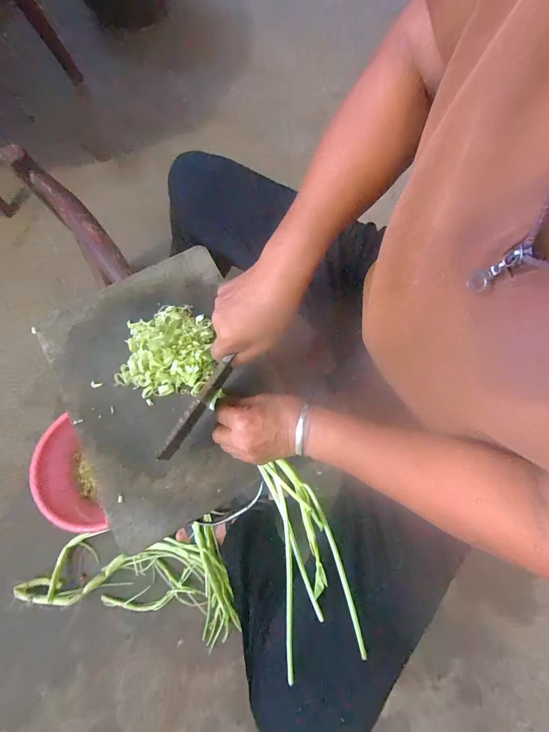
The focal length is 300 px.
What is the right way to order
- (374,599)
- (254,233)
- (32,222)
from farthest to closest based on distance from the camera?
(32,222)
(254,233)
(374,599)

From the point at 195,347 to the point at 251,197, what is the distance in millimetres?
254

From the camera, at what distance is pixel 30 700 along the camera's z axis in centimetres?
61.3

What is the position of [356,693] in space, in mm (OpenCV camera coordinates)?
(79, 315, 291)

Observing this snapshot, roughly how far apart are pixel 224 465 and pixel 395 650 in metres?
0.267

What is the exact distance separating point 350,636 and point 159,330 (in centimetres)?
42.8

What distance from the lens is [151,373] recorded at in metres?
0.408

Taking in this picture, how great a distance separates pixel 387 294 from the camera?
0.880 feet

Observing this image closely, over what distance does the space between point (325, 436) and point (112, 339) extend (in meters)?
0.332

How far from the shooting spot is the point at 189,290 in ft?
1.505

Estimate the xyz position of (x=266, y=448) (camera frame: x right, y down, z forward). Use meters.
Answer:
(-0.009, 0.091, 0.332)

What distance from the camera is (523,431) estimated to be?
204mm

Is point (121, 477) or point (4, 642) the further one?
point (4, 642)

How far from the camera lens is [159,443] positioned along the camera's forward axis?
0.400 metres

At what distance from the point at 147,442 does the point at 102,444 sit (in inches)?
2.30

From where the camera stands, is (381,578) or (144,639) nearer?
(381,578)

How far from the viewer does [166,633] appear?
65.8cm

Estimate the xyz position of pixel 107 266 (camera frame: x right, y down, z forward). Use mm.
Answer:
(-275, -164, 496)

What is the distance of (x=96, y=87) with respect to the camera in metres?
1.054

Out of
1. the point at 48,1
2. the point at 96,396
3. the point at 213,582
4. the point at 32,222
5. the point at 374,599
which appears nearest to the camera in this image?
the point at 374,599

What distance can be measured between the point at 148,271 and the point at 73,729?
2.914 ft

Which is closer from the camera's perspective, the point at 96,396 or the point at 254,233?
the point at 96,396

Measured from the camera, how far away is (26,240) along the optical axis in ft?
2.986
